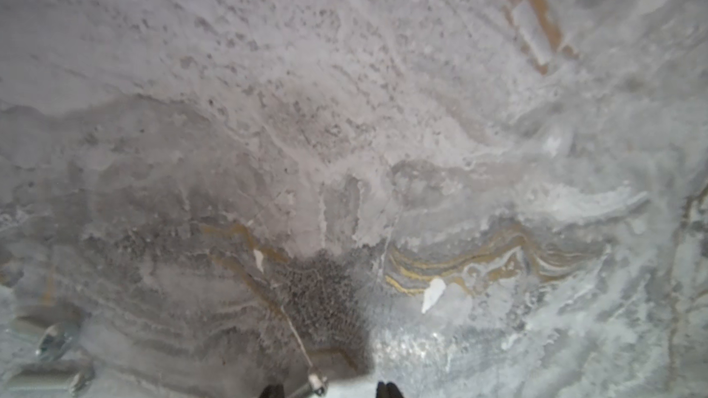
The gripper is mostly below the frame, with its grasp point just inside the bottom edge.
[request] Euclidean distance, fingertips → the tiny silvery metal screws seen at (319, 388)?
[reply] 9 millimetres
